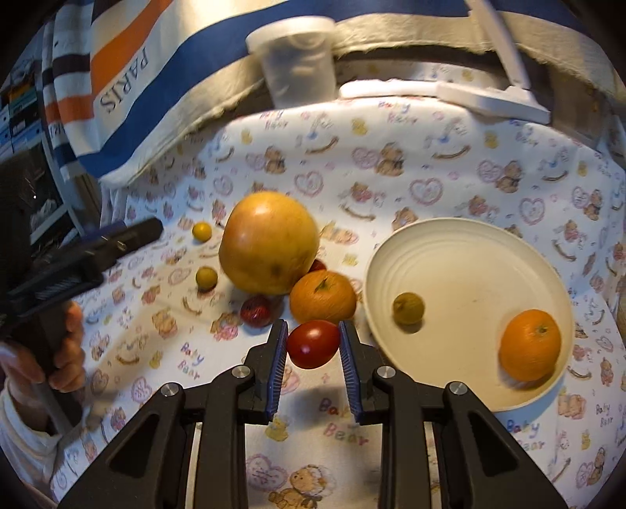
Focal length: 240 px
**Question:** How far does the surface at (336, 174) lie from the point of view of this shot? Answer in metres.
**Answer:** roughly 0.249 metres

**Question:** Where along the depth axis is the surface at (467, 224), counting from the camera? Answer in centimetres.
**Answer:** roughly 21.4 centimetres

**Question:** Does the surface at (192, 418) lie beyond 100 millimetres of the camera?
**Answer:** no

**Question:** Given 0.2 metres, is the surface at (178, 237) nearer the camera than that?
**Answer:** no

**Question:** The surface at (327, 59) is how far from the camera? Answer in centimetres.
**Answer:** roughly 19.6 centimetres

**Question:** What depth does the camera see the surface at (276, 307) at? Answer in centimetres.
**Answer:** roughly 20.2 centimetres

